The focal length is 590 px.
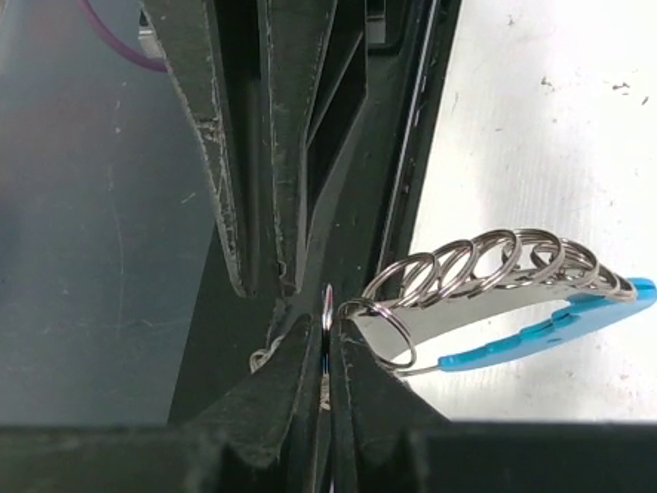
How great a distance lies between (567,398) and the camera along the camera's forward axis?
1.029 ft

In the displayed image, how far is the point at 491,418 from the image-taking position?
13.03 inches

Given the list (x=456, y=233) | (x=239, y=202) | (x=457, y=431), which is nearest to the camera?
(x=457, y=431)

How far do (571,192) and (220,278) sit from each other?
24.9 cm

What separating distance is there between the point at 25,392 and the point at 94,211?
168 mm

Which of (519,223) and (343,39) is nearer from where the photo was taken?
(343,39)

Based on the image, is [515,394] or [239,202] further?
[515,394]

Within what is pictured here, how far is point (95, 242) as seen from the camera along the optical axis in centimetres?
50.6

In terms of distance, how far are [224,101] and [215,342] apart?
1.009ft

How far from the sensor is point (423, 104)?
39.5 centimetres

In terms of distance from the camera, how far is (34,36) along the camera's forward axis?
616 mm

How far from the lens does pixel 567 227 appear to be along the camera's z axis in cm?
33.4

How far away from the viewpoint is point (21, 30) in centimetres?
62.9

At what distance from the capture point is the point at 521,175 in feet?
1.159

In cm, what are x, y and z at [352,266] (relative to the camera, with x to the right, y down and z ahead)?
(1.6, 1.3, 39.1)

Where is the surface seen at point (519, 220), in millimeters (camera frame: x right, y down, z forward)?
(114, -15, 348)

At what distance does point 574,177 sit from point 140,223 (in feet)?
1.100

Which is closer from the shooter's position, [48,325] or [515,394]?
[515,394]

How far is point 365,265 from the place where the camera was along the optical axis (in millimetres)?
387

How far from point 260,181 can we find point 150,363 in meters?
0.333

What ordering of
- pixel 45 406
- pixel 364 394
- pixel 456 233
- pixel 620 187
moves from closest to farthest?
1. pixel 364 394
2. pixel 620 187
3. pixel 456 233
4. pixel 45 406

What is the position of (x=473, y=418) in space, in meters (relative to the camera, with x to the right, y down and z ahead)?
(0.085, 0.100, 0.337)

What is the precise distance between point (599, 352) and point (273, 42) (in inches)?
10.23
